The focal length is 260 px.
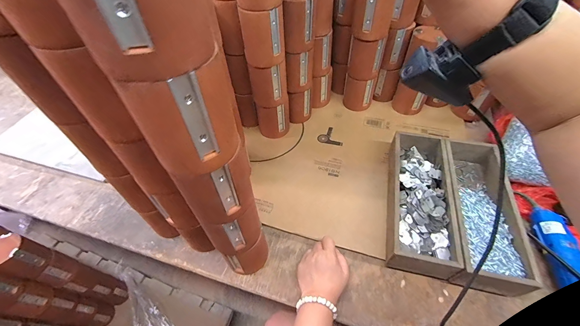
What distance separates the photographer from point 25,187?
0.608m

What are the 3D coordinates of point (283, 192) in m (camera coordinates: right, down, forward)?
(-0.014, 0.064, 0.563)

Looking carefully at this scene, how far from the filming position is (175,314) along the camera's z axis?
3.036 feet

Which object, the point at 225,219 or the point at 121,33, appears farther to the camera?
the point at 225,219

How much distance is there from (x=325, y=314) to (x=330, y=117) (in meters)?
0.488

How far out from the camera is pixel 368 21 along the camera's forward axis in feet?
1.766

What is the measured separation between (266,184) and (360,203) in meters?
0.206

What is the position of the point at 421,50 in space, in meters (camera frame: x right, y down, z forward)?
(0.118, -0.101, 0.233)

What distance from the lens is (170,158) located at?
232 millimetres

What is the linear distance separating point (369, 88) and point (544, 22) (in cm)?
50.0

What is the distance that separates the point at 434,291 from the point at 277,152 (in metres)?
0.415

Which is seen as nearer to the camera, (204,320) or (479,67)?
(479,67)

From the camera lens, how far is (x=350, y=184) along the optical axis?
57.8 centimetres

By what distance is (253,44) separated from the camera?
0.482 metres

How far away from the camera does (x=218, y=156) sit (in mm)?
237

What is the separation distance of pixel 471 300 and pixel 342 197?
27.4 centimetres

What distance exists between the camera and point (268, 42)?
0.476 metres

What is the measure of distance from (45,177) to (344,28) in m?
0.804

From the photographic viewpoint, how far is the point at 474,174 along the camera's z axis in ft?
1.851

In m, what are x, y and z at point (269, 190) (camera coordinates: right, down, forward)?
(-0.045, 0.059, 0.562)

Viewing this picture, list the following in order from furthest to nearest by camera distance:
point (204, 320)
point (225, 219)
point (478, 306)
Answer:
point (204, 320) → point (478, 306) → point (225, 219)

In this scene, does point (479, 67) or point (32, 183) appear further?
point (32, 183)

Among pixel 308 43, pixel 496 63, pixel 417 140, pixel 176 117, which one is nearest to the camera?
pixel 176 117
